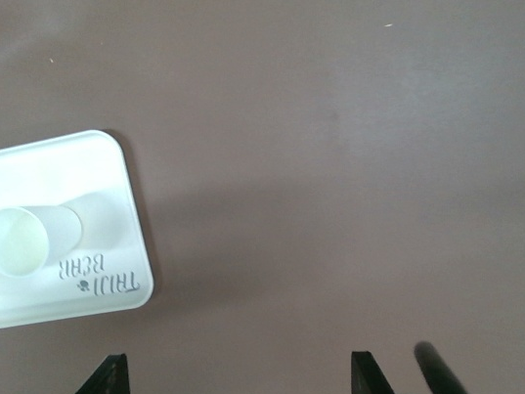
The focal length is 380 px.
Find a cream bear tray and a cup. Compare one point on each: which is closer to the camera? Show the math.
Cream bear tray: pixel (76, 172), depth ≈ 44.5 cm
Cup: pixel (28, 238), depth ≈ 39.6 cm
Compare the depths: 39.6 < 44.5
Closer to the camera: cup
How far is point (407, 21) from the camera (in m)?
0.387
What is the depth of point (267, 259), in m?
0.448
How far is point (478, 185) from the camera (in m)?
0.411
